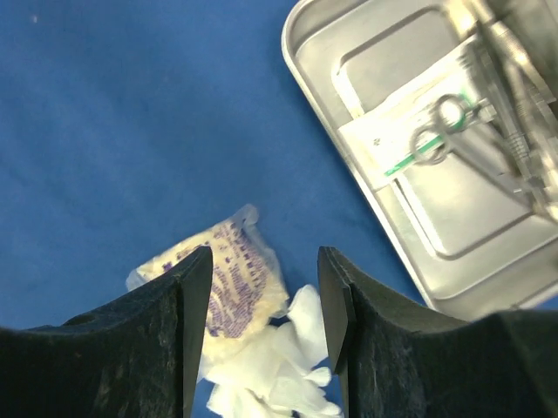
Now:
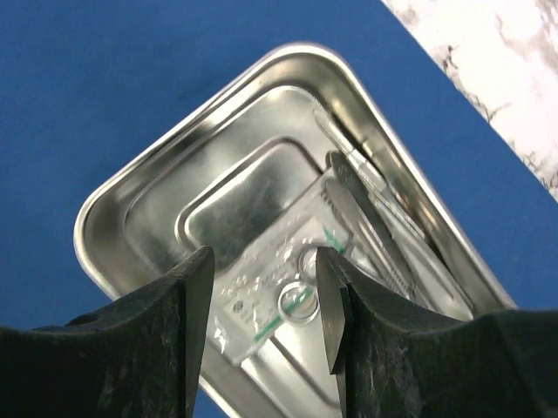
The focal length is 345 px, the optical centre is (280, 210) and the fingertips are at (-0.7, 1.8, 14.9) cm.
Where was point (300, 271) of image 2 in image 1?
[434, 119]
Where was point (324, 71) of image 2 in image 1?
out of view
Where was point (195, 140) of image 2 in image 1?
out of view
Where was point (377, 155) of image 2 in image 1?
[527, 17]
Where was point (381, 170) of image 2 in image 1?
[525, 36]
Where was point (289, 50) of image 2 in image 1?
out of view
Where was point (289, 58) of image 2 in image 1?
out of view
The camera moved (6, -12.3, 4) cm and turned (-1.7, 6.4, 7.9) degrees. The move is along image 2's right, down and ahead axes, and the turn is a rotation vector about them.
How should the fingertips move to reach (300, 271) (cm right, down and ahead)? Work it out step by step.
Match in image 1: (434, 119)
Lens distortion: small
With the camera's turn undone = (434, 119) rotated by (1.7, -6.4, -7.9) degrees = (377, 95)
Parallax in y = 95 - 271 = -176 px
Pixels from centre = 95 - 210 = -115 px
Depth = (focal length * move down - pixels from centre * move ahead) / parallax = (345 * (-12.3) - (-115) * 4) / (-176) = (-4243.5 - (-460)) / (-176) = -3783.5 / (-176) = 21.5 cm
Right of the camera = (x - centre x) * depth / focal length = (300 - 280) * 21.5 / 345 = 1.2 cm
Down from the camera = (y - centre y) * depth / focal length = (271 - 210) * 21.5 / 345 = 3.8 cm
From the fingertips = (right, down, depth) - fingertips = (1.2, 3.8, 21.5) - (-0.7, 1.8, 14.9) = (1.9, 2.0, 6.6) cm
Between the fingers? no
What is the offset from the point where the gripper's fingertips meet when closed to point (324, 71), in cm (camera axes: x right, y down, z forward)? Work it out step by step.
Match in image 1: out of view, so can't triangulate
Estimated depth: about 17.9 cm
Right of the camera = (x - centre x) * depth / focal length = (324 - 280) * 17.9 / 345 = 2.3 cm
Down from the camera = (y - centre y) * depth / focal length = (71 - 210) * 17.9 / 345 = -7.2 cm
From the fingertips = (right, down, depth) - fingertips = (2.3, -7.2, 17.9) - (-0.7, 1.8, 14.9) = (3.0, -9.0, 3.0) cm
Between the fingers? no
